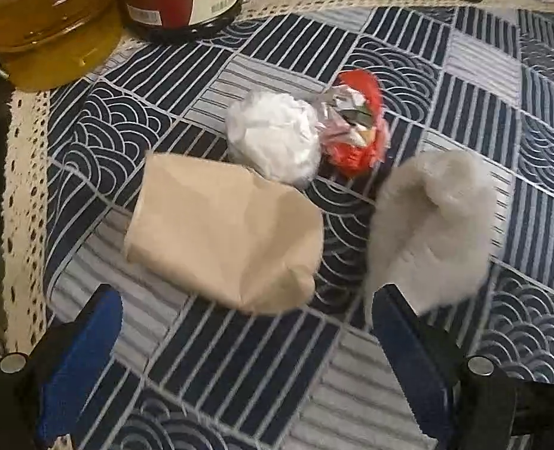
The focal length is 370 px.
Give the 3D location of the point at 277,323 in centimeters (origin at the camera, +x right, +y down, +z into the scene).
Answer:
(0.1, 4.9, 18.1)

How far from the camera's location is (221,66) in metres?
0.248

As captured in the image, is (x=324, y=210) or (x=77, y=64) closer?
(x=324, y=210)

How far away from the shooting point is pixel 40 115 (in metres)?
0.223

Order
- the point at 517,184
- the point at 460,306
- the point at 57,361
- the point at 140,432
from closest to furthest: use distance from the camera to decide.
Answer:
1. the point at 57,361
2. the point at 140,432
3. the point at 460,306
4. the point at 517,184

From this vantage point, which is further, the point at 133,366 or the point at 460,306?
the point at 460,306

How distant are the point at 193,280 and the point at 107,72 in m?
0.197

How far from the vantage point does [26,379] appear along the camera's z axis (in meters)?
0.065

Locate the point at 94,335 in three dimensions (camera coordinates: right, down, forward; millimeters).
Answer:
(-49, 31, 89)

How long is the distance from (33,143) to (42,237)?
0.256 ft

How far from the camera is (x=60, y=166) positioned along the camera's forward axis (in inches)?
8.16

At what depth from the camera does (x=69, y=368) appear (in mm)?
74

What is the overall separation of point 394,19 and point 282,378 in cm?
29.9

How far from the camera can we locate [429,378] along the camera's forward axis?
78 millimetres

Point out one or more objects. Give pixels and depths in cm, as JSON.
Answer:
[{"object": "worktop", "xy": [516, 104], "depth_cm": 25.1}, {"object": "red wrapper", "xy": [353, 132], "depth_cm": 18.2}, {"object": "grey rag", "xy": [427, 239], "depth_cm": 15.4}, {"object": "white wad", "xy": [275, 134], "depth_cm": 16.9}, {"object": "crushed paper cup", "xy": [225, 236], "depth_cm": 13.6}]

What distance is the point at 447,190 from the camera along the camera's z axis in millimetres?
156

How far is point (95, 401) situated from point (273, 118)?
16.7 cm

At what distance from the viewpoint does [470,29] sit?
0.288 m
